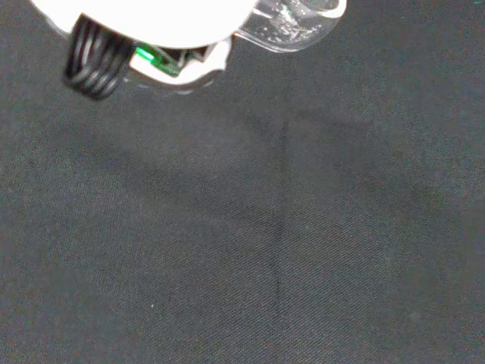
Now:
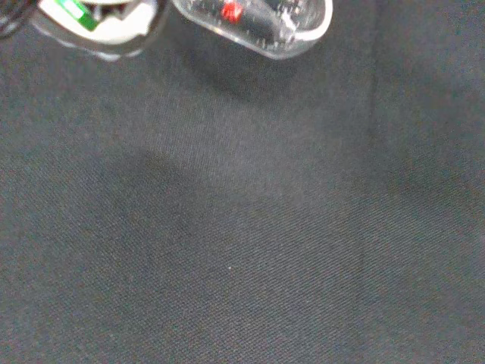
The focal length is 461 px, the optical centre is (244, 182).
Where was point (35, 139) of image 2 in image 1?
out of view
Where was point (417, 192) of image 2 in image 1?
[327, 222]
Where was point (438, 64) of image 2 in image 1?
[345, 101]
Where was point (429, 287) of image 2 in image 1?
[339, 308]
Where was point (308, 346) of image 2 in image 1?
out of view
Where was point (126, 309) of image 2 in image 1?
[53, 354]
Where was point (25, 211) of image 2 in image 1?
out of view
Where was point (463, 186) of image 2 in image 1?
[369, 213]
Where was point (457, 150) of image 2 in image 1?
[363, 180]
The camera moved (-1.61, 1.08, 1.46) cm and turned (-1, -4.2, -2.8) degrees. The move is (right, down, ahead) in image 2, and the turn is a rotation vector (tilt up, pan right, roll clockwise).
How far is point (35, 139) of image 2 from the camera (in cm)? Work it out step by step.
Same point in image 1: out of view, so can't triangulate
Depth ≈ 13.7 cm
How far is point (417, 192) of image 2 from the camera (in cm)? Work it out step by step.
Same point in image 1: (327, 222)
Lens distortion: small
Corrected for the turn = (327, 222) rotated by (1, 4.2, 2.8) degrees = (360, 219)
Shift in x = 360 − 417 = -57 px
Pixels from centre = 360 − 244 = 116 px
Depth = (focal length × move right − pixels from centre × move ahead) ÷ shift = (461 × (-1.61) − 116 × 1.46) ÷ (-57) = (-742.21 − 169.36) ÷ (-57) = -911.57 ÷ (-57) = 16.0 cm
